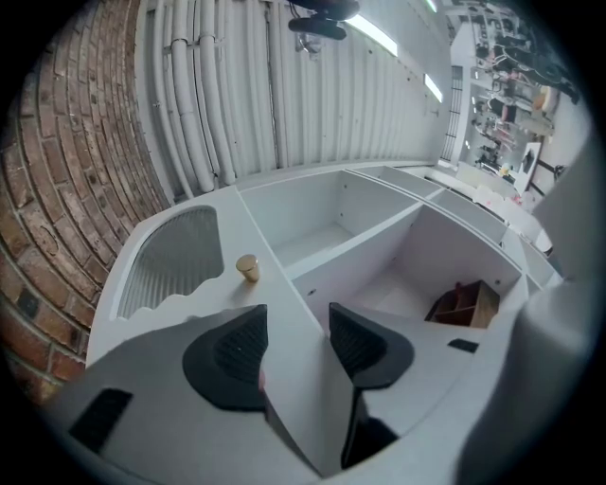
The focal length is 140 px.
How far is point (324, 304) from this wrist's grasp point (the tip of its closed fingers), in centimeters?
16.9

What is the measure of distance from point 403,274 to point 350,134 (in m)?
1.81

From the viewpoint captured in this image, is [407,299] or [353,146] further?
[353,146]

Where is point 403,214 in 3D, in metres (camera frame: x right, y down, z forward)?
(0.210, -0.052, 0.254)

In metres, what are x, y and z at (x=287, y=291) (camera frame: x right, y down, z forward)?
(-0.012, 0.043, 0.114)

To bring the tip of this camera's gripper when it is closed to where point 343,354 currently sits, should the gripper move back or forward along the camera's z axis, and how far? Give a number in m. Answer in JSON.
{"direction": "back", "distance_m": 0.034}

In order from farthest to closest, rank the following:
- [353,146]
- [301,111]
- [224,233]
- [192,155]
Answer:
[353,146]
[301,111]
[192,155]
[224,233]

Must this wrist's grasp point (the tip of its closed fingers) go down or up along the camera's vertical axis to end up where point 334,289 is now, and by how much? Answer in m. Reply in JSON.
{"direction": "down", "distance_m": 0.035}

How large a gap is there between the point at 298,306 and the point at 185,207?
12.86 inches

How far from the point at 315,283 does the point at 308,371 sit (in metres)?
0.12

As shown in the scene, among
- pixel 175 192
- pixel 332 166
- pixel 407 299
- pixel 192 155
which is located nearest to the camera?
pixel 407 299

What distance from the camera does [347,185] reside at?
0.50 m

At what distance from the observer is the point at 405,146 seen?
2054 mm

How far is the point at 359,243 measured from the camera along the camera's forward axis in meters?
0.20

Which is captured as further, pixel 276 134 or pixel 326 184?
pixel 276 134

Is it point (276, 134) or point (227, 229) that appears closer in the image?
point (227, 229)

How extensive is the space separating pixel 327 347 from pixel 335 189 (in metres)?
0.53

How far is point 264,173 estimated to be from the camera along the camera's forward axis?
121.5cm

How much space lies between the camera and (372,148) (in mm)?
1762

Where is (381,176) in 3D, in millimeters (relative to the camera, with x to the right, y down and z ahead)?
(393, -312, 618)

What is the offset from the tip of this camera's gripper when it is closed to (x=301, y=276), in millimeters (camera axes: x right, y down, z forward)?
(-8, -12, 50)

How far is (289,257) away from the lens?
0.50 meters

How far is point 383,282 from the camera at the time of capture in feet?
1.28

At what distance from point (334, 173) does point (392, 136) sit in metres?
2.35

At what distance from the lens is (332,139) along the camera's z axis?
56.68 inches

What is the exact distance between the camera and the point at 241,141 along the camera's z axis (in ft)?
3.32

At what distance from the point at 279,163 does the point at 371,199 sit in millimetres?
1172
